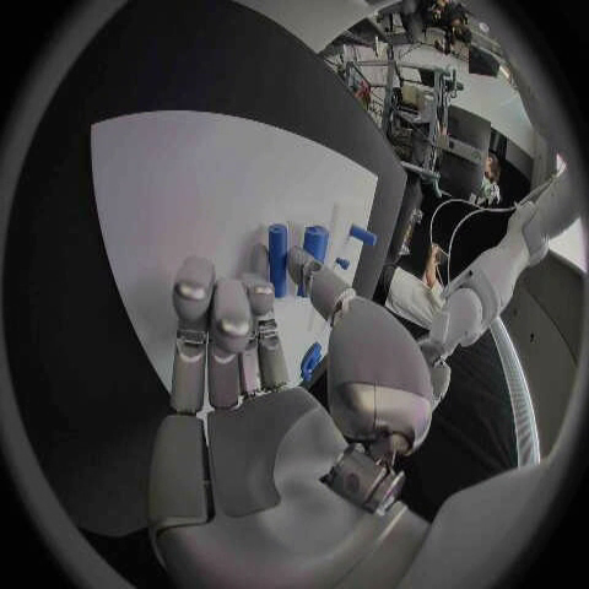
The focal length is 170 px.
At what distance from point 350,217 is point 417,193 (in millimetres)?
1410

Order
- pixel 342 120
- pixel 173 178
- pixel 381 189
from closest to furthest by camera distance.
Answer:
pixel 173 178, pixel 342 120, pixel 381 189

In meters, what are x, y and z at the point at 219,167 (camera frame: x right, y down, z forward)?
(-0.045, -0.063, 0.085)

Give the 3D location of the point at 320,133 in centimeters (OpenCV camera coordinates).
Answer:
(2.9, -12.8, 13.1)

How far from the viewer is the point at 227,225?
106 millimetres

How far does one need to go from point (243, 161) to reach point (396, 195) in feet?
1.770

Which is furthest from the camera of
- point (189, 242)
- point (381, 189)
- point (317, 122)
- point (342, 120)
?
point (381, 189)

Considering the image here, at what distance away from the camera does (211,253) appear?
105 mm

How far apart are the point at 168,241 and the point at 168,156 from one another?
0.039 metres

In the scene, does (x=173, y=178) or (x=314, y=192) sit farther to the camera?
(x=314, y=192)

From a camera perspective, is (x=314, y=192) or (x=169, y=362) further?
(x=314, y=192)

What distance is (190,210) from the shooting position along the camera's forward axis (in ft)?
0.273

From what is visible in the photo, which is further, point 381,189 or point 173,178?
point 381,189

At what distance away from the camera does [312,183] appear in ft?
0.485

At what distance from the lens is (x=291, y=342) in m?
0.251

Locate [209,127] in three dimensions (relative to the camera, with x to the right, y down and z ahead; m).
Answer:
(-0.047, -0.078, 0.069)

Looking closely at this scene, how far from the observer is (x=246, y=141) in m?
0.089

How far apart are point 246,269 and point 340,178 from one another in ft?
0.476

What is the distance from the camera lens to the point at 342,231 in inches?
8.73

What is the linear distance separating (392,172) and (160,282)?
0.476m

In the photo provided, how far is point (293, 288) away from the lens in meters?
0.196

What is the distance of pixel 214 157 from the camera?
8.0cm
